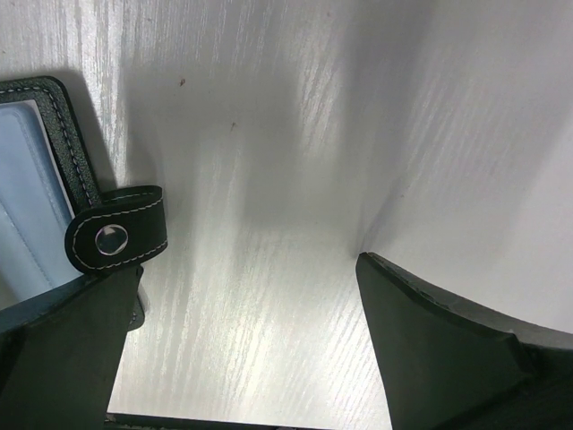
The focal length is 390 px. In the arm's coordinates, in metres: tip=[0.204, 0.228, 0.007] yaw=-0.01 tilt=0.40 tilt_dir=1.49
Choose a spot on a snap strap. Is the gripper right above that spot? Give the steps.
Snap strap: at (115, 237)
Where the gripper would land: (245, 256)
Gap right in the image ≈ -0.040 m
Gap up in the image ≈ 0.023 m
Image right, in the arm's axes = (cos(yaw), sin(yaw)) = (cos(-0.01), sin(-0.01)) = (1.000, -0.010)
Image up, in the arm's axes = (-sin(yaw), cos(yaw)) = (0.010, 1.000)
Move = gap right * image right + gap up * image up = -0.040 * (1.000, -0.010) + 0.023 * (0.010, 1.000) = (-0.040, 0.023) m
Goal = tip + move = (0.204, 0.228) + (-0.040, 0.023) = (0.164, 0.251) m
Length of the move = sqrt((-0.040)^2 + 0.023^2) = 0.046 m
Lined up (within 0.02 m)? 0.046 >= 0.02, so no
